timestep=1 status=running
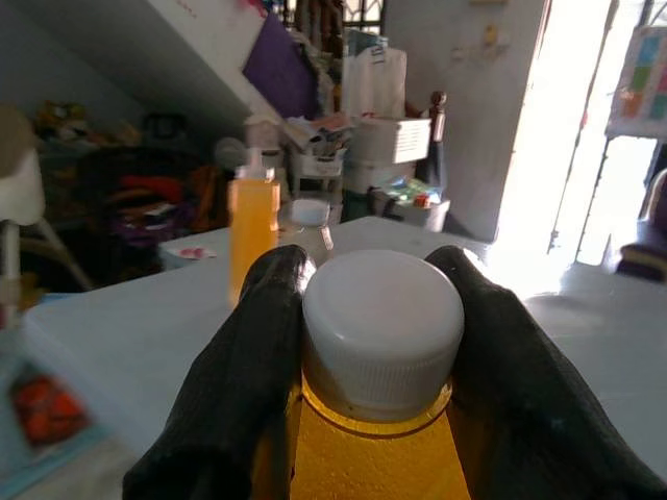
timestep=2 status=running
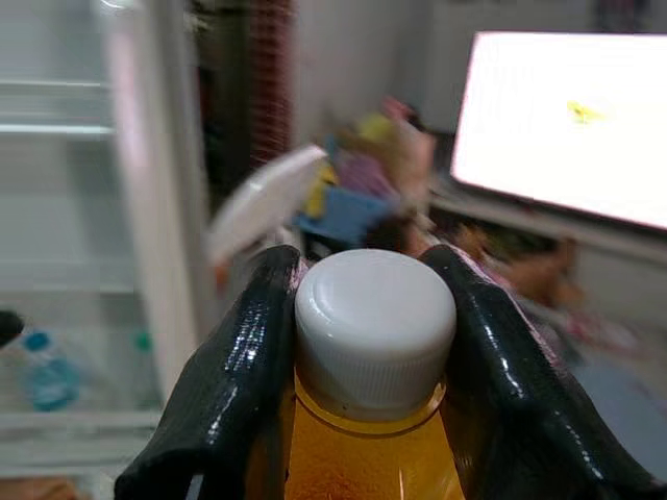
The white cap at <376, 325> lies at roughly seven centimetres from the camera.
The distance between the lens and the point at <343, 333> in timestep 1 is seven centimetres.
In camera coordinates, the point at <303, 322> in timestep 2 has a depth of seven centimetres.
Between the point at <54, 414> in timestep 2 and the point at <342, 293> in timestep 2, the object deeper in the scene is the point at <54, 414> in timestep 2.
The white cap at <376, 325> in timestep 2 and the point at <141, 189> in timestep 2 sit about forty-eight centimetres from each other.
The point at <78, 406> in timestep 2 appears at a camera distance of sixty-seven centimetres.
